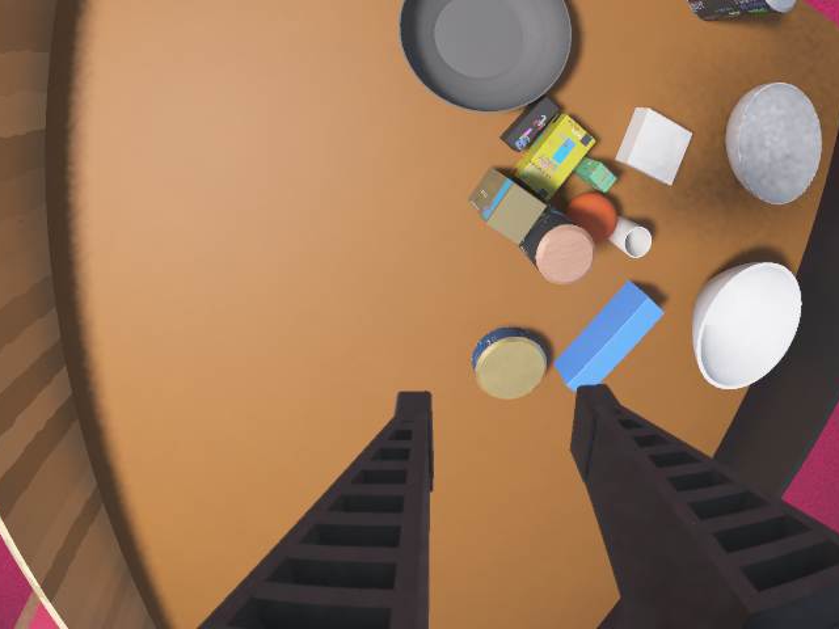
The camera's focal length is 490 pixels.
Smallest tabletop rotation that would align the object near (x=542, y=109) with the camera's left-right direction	50 deg
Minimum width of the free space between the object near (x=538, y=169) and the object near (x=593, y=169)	7 millimetres
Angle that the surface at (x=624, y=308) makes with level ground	90 deg
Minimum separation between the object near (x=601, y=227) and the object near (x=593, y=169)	6 millimetres
